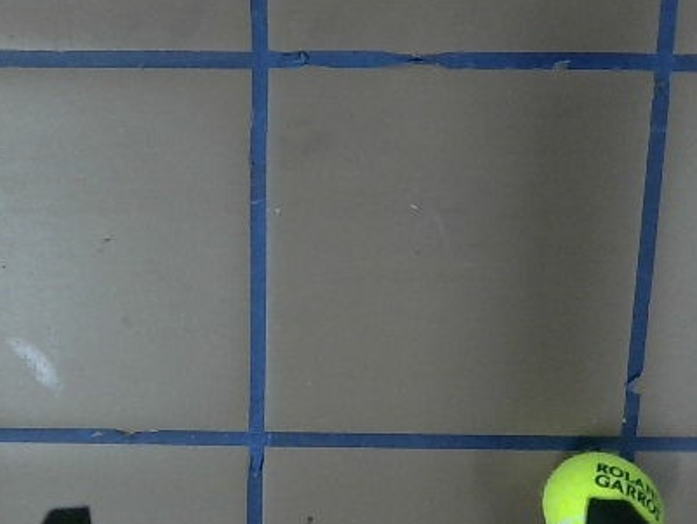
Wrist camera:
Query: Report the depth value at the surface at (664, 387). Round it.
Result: The estimated depth of the surface at (664, 387) from the camera is 53 cm.
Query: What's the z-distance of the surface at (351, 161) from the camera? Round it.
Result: Judging by eye, the surface at (351, 161) is 49 cm from the camera.
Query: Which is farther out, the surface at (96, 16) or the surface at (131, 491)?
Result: Comparing the surface at (131, 491) and the surface at (96, 16), the more distant object is the surface at (131, 491).
